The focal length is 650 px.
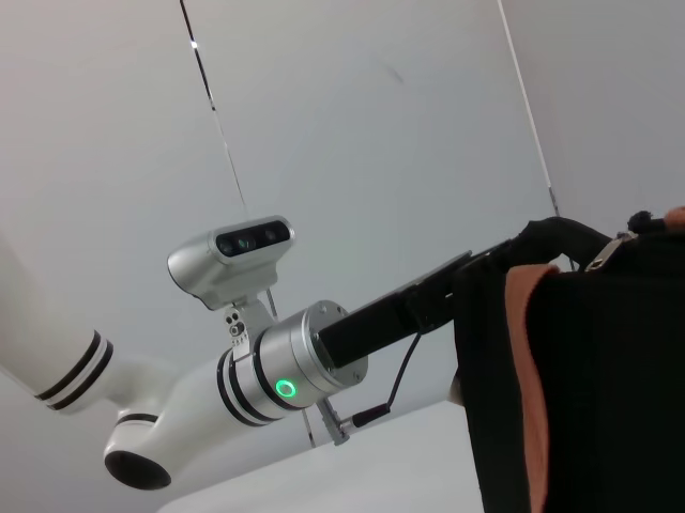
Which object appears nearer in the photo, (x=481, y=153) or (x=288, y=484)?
(x=288, y=484)

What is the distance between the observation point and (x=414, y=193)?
0.825 meters

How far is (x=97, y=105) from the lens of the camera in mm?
760

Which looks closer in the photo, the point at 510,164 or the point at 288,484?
the point at 288,484

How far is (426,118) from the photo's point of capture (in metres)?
0.825

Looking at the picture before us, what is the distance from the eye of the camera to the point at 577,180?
81.5 cm

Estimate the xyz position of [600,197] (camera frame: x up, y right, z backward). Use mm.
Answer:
(74, 306, -795)

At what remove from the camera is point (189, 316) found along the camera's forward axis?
2.562 feet

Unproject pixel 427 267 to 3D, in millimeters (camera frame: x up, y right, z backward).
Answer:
(-13, 100, -830)

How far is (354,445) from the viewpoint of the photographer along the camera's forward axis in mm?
775

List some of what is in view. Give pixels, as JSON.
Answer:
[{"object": "bag", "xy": [599, 406]}]

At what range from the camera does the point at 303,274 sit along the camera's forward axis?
0.803 metres

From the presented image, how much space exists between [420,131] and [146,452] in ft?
1.734

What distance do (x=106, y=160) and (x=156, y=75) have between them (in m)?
0.117

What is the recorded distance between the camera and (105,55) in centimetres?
76.0

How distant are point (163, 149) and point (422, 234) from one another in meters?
0.334

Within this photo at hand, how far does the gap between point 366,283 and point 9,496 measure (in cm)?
48.0
